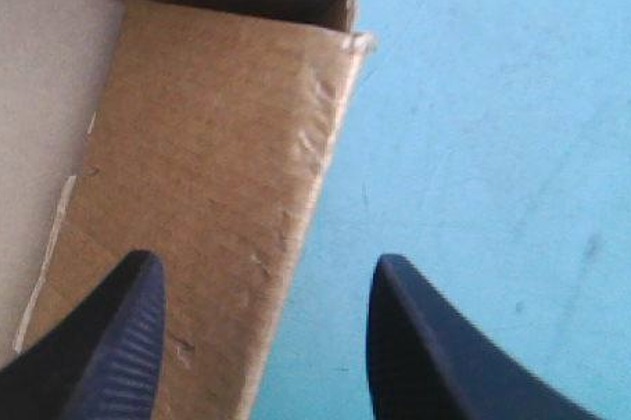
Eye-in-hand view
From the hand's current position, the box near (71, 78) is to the left.
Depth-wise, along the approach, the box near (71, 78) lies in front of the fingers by 4.9 inches.
